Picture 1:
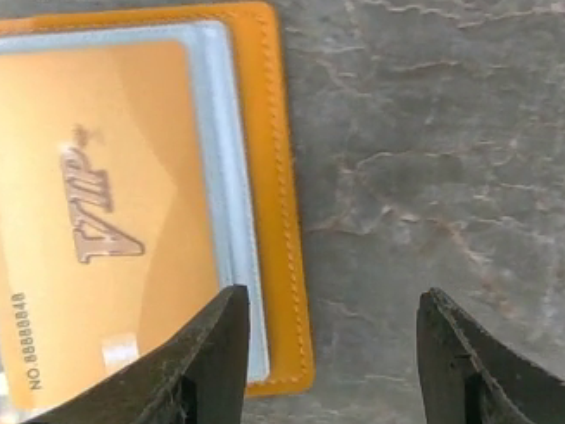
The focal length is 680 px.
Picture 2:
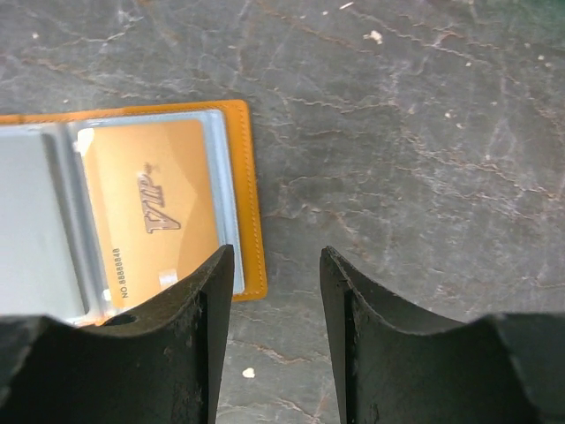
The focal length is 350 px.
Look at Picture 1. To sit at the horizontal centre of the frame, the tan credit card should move right.
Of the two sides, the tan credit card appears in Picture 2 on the left.
